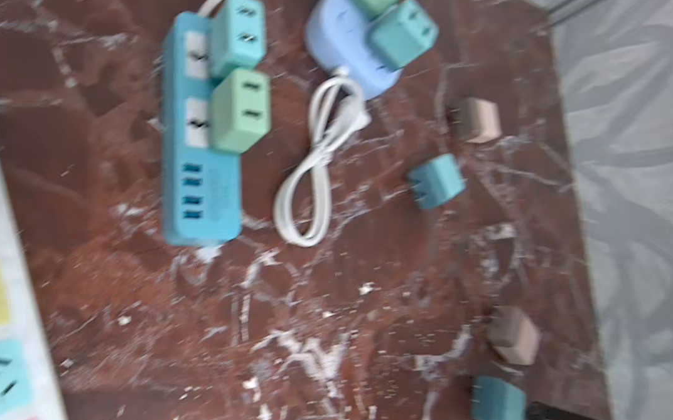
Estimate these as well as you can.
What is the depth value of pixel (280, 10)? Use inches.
16.0 inches

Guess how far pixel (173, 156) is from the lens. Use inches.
11.1 inches

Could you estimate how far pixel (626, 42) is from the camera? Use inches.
28.3 inches

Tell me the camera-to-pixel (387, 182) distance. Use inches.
17.7 inches

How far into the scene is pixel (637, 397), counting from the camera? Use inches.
26.1 inches

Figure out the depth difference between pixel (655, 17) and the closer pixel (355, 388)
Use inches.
12.9 inches

